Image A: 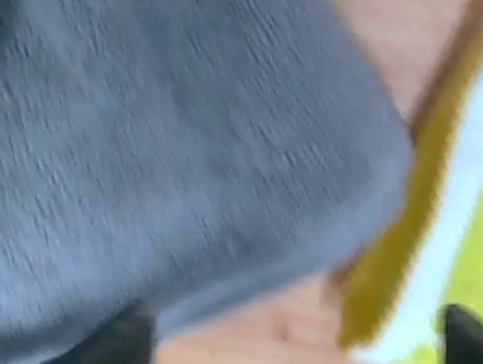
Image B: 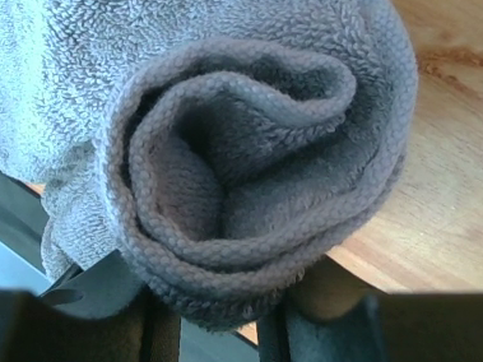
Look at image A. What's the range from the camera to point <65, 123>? 161 millimeters
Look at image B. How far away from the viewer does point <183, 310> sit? 83 millimeters
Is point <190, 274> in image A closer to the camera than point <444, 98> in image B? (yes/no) No
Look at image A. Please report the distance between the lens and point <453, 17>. 185 millimeters
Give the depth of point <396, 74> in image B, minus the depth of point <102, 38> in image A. -57 millimeters
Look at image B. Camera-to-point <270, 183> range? 101 millimeters
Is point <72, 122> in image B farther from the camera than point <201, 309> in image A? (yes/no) No
